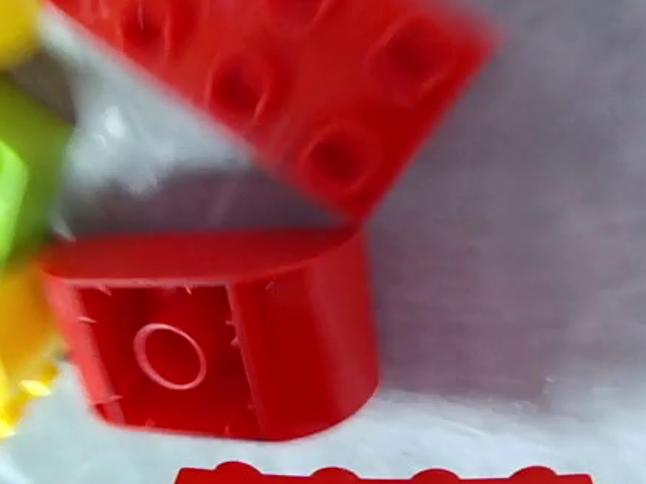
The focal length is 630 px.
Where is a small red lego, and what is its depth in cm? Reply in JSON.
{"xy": [210, 334], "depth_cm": 10.0}
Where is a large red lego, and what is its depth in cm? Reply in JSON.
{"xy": [317, 52], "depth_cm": 7.9}
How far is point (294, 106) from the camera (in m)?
0.082
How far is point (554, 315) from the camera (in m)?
0.110
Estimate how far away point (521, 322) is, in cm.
11.2
